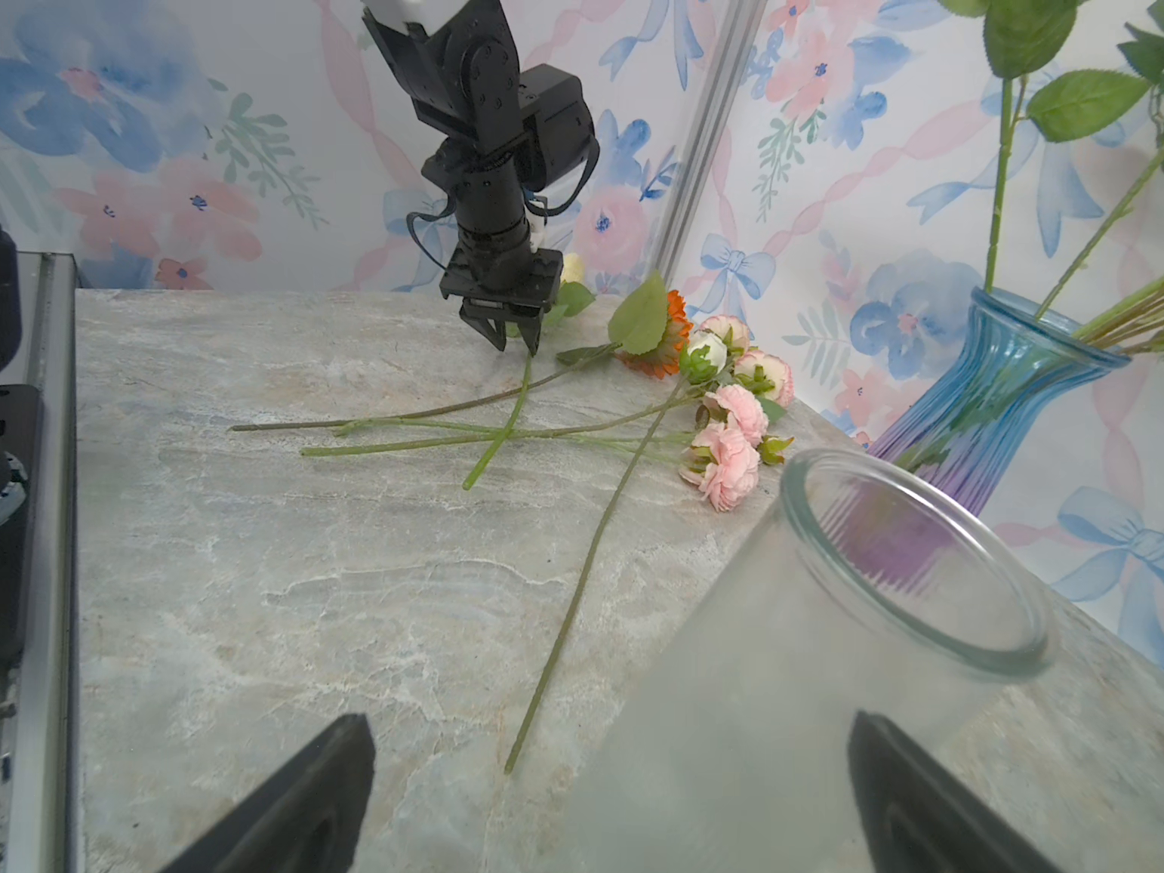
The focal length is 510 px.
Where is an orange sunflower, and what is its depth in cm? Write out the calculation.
Location: (657, 363)
Edge pixels: (641, 372), (686, 317)
Apparent size = √((686 - 641)² + (372 - 317)²) = 71 px
Real size ≈ 7.9 cm
Depth = focal length · real size / apparent size = 510 · 7.9 / 71 = 56.7 cm
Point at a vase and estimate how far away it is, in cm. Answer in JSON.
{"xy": [954, 439], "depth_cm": 38.4}
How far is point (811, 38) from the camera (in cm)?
65.4
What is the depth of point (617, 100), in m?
0.677
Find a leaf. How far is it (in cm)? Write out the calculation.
Location: (1085, 99)
Edge pixels: (1069, 72), (1106, 126)
Apparent size = √((1106 - 1069)² + (126 - 72)²) = 65 px
Real size ≈ 3.5 cm
Depth = focal length · real size / apparent size = 510 · 3.5 / 65 = 27.5 cm
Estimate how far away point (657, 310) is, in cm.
56.7
